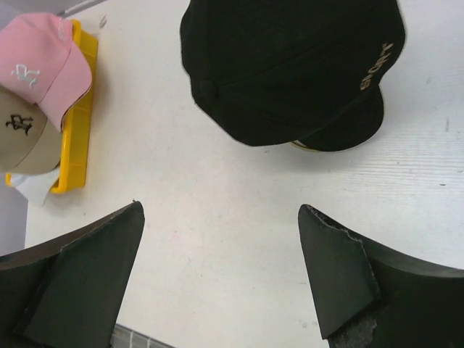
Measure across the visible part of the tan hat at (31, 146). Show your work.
True size ≈ 15.5 cm
Edges: (31, 104), (31, 174)
Apparent size = 174 − 104 = 70 px
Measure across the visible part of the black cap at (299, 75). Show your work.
True size ≈ 15.2 cm
Edges: (190, 75), (382, 75)
Apparent size = 382 − 190 = 192 px
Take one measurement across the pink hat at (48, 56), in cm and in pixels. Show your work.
True size ≈ 18.0 cm
Edges: (19, 95), (72, 27)
Apparent size = √((72 − 19)² + (95 − 27)²) = 86 px
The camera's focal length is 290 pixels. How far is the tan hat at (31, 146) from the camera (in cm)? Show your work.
Depth = focal length × true size ÷ apparent size = 290 × 15.5 ÷ 70 = 64.2 cm
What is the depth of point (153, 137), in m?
0.549
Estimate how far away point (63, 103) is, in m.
0.553
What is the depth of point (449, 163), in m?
0.320
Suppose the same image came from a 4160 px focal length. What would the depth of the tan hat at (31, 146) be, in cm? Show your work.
Depth = focal length × true size ÷ apparent size = 4160 × 15.5 ÷ 70 = 921.1 cm
